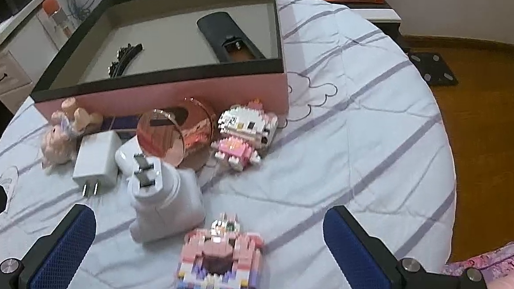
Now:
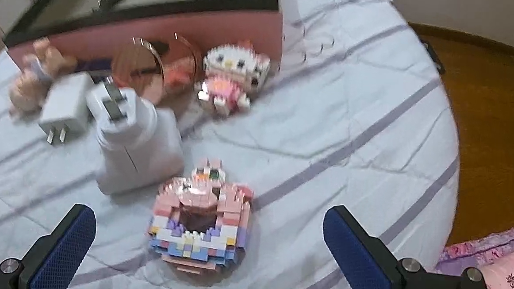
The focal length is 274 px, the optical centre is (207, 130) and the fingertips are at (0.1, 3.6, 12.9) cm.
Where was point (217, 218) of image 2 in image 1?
[233, 264]
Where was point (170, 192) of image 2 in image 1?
[194, 242]
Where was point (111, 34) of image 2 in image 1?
[133, 95]
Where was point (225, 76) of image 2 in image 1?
[238, 136]
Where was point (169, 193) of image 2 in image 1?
[193, 243]
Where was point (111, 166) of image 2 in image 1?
[142, 221]
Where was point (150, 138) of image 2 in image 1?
[175, 198]
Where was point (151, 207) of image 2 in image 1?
[178, 254]
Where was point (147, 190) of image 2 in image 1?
[174, 239]
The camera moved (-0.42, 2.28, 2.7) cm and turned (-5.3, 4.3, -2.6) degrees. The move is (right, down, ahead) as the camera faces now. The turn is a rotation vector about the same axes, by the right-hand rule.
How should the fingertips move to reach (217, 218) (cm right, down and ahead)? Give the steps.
Match in image 1: (233, 264)
Lens distortion: too large to triangulate
Depth by eye ≈ 13.0 cm
Right of the camera = (x - centre x) · depth / focal length = (217 - 207) · 13.0 / 274 = 0.5 cm
Down from the camera = (y - centre y) · depth / focal length = (218 - 130) · 13.0 / 274 = 4.2 cm
Offset = (right, down, depth) - fingertips = (0.5, 4.2, 13.0) - (0.1, 3.6, 12.9) = (0.4, 0.6, 0.1) cm
Is that point where the fingertips would close? yes
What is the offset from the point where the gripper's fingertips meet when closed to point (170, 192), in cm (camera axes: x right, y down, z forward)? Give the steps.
Match in image 1: (194, 242)
Lens distortion: too large to triangulate
Depth by eye ≈ 14.3 cm
Right of the camera = (x - centre x) · depth / focal length = (170 - 207) · 14.3 / 274 = -1.9 cm
Down from the camera = (y - centre y) · depth / focal length = (192 - 130) · 14.3 / 274 = 3.2 cm
Offset = (right, down, depth) - fingertips = (-1.9, 3.2, 14.3) - (0.1, 3.6, 12.9) = (-2.0, -0.4, 1.4) cm
Is that point where the fingertips would close? maybe
